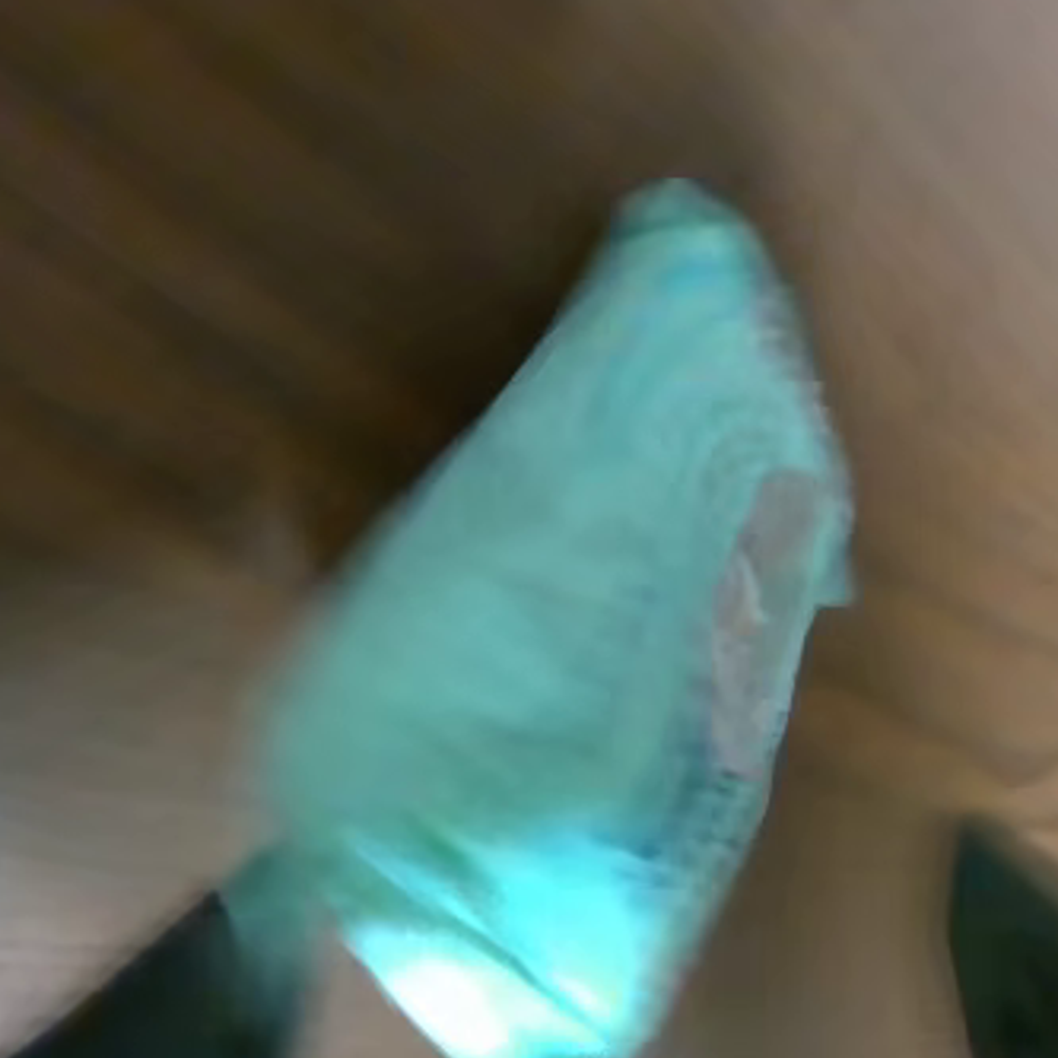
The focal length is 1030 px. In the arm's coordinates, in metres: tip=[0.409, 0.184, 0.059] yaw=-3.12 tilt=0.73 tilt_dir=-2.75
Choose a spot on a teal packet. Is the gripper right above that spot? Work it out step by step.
Teal packet: at (535, 684)
Where the gripper would land: (461, 828)
Gap right in the picture ≈ 0.011 m
Gap up in the picture ≈ 0.013 m
Picture right, in the arm's axes = (cos(yaw), sin(yaw)) = (cos(-3.12), sin(-3.12)) = (-1.000, -0.022)
Picture up, in the arm's axes = (-sin(yaw), cos(yaw)) = (0.022, -1.000)
Move = gap right × picture right + gap up × picture up = 0.011 × (-1.000, -0.022) + 0.013 × (0.022, -1.000) = (-0.011, -0.013) m
New position = tip + move = (0.409, 0.184) + (-0.011, -0.013) = (0.398, 0.171) m
Length of the move = √((-0.011)² + (-0.013)²) = 0.017 m
Lined up (within 0.02 m)? 0.017 < 0.02, so yes
